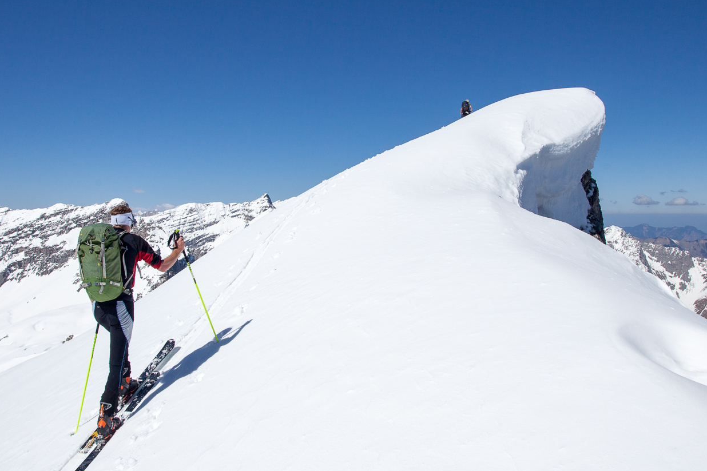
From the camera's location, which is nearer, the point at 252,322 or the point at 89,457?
the point at 89,457

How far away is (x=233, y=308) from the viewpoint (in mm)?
9182

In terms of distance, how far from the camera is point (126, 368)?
6246 millimetres

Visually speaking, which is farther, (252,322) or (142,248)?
(252,322)

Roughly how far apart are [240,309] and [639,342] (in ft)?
23.6

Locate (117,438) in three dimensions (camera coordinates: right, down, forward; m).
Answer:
(-3.31, 2.84, 5.45)

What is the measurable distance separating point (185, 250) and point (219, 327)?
2177 millimetres

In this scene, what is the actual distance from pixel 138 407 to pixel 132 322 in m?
1.38

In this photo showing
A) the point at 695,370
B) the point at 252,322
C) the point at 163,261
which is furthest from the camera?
the point at 252,322

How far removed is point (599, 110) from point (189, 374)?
78.9 ft

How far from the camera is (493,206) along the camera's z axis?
10422 millimetres

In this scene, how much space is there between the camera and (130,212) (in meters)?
6.09

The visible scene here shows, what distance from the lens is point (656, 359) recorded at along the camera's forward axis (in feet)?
14.7

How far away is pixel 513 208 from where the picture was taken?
1081 cm

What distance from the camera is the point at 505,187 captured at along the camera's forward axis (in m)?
14.9

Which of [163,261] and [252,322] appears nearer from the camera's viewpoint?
[163,261]

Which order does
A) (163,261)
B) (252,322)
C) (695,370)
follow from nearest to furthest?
(695,370) < (163,261) < (252,322)

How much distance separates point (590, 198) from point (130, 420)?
27.7 meters

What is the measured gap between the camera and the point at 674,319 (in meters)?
5.33

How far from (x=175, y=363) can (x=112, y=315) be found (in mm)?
1935

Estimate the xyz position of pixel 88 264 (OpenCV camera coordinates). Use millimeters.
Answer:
(-3990, 436, 5760)

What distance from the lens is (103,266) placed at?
575 centimetres

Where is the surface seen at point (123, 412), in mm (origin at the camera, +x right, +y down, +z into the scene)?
(-3580, 2746, 6052)
